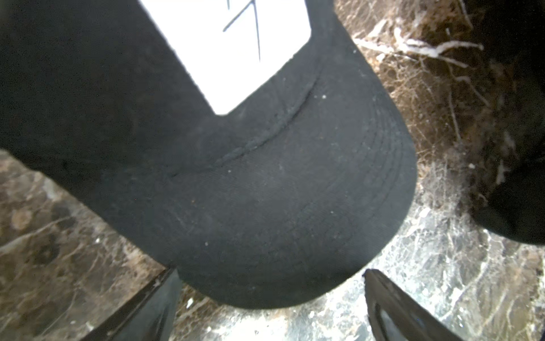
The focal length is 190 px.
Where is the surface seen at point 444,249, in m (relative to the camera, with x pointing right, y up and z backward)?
(0.125, -0.053, -0.136)

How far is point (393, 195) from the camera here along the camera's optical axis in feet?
0.404

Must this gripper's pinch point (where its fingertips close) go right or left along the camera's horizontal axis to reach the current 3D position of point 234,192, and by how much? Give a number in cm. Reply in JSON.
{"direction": "left", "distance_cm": 1.9}

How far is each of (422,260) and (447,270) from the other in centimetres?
2.3

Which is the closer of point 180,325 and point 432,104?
point 180,325

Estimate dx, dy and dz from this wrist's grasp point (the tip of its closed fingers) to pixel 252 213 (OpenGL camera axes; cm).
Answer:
(-1.0, 2.8, -0.7)

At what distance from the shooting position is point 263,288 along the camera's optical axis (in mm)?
105

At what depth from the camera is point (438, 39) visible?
0.484 feet

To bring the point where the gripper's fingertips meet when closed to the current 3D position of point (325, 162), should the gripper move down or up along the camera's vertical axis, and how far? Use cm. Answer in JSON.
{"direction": "up", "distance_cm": 5.4}

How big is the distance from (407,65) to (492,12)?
105mm

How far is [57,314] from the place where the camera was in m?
0.088

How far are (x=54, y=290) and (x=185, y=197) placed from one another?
0.070m

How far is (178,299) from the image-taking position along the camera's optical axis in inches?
3.78

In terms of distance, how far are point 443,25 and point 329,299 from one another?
20.8 centimetres

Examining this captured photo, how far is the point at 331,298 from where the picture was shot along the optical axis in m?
0.116

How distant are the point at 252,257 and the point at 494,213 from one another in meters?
0.175

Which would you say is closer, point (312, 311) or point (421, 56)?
point (312, 311)

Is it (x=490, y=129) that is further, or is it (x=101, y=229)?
(x=490, y=129)

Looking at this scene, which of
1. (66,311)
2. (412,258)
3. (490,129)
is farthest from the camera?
(490,129)

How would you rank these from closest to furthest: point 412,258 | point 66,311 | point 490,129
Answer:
point 66,311 < point 412,258 < point 490,129

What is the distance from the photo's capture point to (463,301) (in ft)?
0.447

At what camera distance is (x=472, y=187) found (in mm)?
145

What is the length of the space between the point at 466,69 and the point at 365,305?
7.28 inches

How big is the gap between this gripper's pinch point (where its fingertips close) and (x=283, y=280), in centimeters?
1.5

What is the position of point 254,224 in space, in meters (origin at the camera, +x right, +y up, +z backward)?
(-0.009, -0.027, -0.102)

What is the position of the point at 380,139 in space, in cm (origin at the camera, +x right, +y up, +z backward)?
(7.0, 1.8, -12.1)

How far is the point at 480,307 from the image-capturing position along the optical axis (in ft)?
0.456
